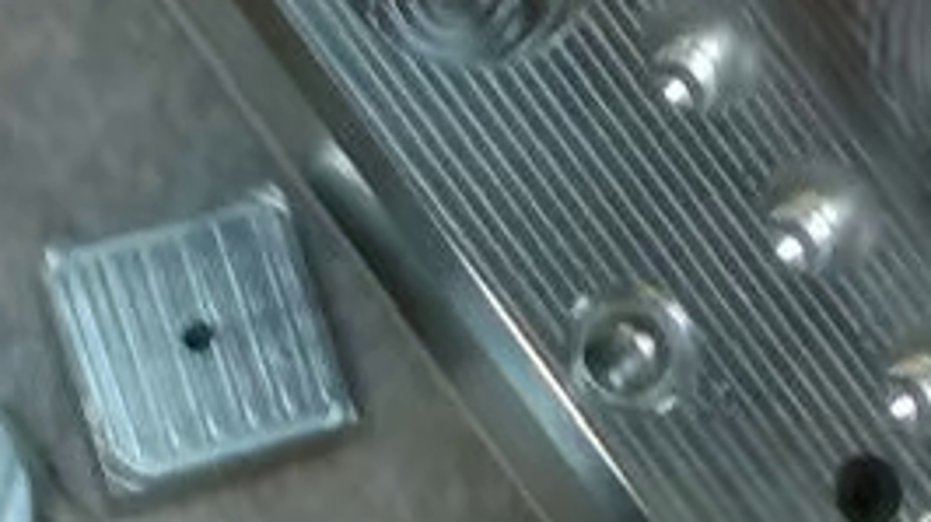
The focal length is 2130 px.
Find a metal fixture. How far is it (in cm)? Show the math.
Pixel: (194, 338)
Opposite edges: (75, 382), (316, 306)
Size in the image = √((316 - 75)² + (382 - 306)²) = 253 px
Physical size ≈ 3.8 cm
Distance from the camera = focal length · physical size / size in the image = 2130 · 3.8 / 253 = 32.0 cm
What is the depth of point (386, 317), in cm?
35.6
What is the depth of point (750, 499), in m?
0.305
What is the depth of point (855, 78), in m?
0.320
